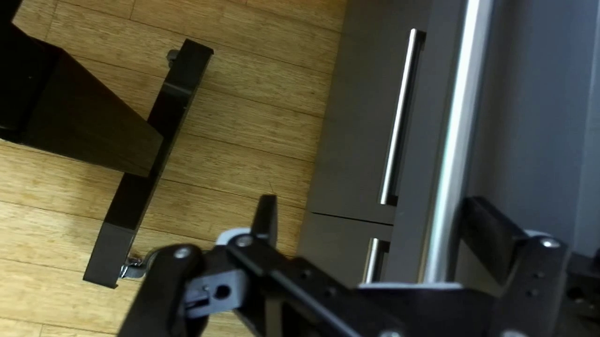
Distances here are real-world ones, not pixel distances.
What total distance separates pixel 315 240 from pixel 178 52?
22.71 inches

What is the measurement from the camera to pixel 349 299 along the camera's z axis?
8.0cm

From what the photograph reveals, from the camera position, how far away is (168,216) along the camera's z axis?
923mm

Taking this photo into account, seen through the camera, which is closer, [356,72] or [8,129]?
[8,129]

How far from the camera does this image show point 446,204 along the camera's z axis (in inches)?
6.02

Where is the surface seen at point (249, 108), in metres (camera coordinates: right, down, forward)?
(-0.153, -0.173, 0.977)

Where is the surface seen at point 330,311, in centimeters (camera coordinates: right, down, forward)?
(0.6, 3.2, 7.7)

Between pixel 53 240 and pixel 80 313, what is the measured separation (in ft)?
0.654

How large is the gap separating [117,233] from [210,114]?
1.260 ft

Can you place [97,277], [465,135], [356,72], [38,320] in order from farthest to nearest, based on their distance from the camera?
[38,320], [97,277], [356,72], [465,135]

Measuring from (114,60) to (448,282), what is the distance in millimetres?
1046

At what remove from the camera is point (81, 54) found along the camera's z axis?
3.068 feet

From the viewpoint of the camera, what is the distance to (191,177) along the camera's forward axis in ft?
3.080

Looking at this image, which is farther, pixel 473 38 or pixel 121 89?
pixel 121 89

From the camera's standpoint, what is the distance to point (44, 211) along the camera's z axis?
0.887m

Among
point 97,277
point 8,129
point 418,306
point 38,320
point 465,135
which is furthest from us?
point 38,320

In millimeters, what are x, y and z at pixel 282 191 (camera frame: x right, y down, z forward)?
(-58, 63, 973)

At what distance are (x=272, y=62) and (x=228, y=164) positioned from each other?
1.055 ft

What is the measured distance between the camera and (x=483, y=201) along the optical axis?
14.8 cm

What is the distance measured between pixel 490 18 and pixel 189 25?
973 mm

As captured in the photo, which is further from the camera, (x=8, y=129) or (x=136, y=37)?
(x=136, y=37)

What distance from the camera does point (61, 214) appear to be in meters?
0.893

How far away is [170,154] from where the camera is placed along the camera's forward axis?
3.069 feet
